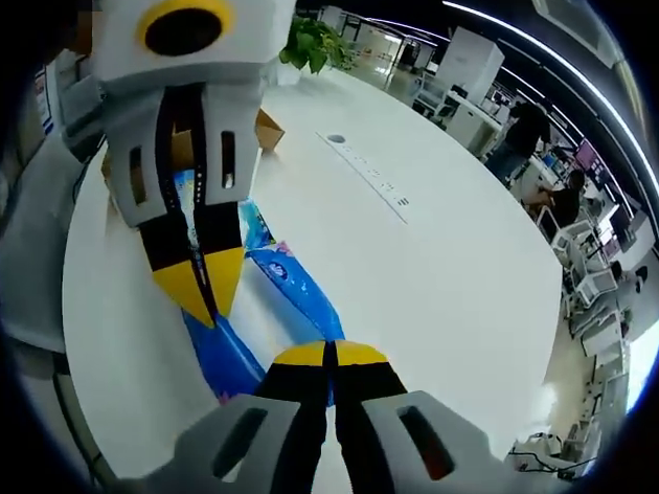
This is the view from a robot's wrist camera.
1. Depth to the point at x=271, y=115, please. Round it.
Approx. 0.5 m.
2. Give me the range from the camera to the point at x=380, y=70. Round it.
Approx. 4.2 m.
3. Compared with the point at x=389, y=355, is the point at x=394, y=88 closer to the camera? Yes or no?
No.
